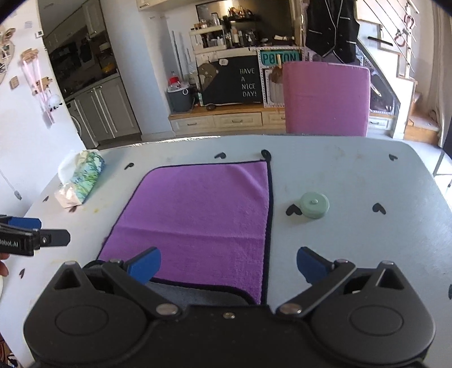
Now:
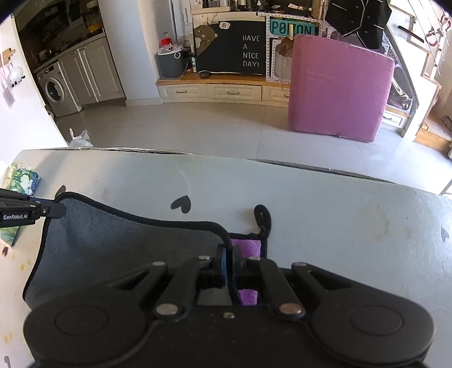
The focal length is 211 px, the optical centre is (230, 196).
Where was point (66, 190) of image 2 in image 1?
[134, 164]
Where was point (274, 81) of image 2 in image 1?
[271, 106]
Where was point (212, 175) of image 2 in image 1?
[235, 143]
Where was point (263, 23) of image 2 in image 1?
[255, 56]
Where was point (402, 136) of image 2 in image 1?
[391, 136]
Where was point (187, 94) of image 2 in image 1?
[197, 126]
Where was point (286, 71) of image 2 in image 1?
[279, 96]
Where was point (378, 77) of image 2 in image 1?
[358, 87]
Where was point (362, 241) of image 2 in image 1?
[326, 160]
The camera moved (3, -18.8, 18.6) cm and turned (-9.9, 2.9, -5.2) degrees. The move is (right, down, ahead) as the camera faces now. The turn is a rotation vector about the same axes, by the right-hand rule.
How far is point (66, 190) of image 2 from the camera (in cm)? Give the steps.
Same point in image 1: (134, 164)
Lens distortion: too large to triangulate
Estimated depth ≈ 30.3 cm
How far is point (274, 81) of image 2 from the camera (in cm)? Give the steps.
Same point in image 1: (271, 106)
Lens distortion: too large to triangulate
Estimated depth ≈ 151.9 cm
